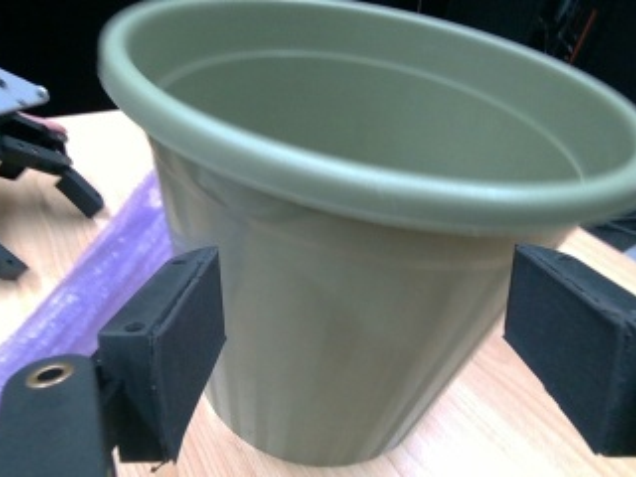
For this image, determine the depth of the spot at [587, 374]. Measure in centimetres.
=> 7.3
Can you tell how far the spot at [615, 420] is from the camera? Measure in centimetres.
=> 6.8
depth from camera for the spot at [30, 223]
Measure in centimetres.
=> 36.1
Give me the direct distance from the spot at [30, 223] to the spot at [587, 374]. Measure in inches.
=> 16.0
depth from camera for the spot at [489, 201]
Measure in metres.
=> 0.116
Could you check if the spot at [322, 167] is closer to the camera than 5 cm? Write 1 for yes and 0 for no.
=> 0
